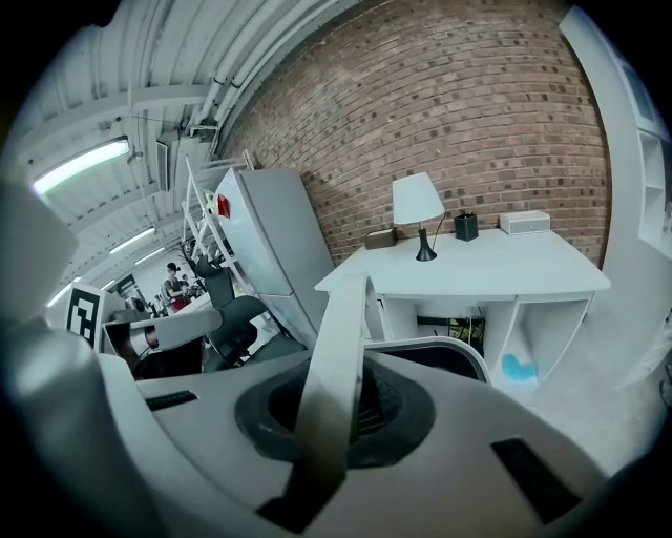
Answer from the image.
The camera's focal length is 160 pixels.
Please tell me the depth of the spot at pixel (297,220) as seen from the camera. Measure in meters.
1.105 m
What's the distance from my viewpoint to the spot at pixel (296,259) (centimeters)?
107.9 cm
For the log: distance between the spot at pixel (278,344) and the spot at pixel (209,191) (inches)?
55.5 in
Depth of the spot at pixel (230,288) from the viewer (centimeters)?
111.1 cm
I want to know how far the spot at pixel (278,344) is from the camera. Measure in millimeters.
1015 mm
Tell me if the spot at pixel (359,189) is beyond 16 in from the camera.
yes
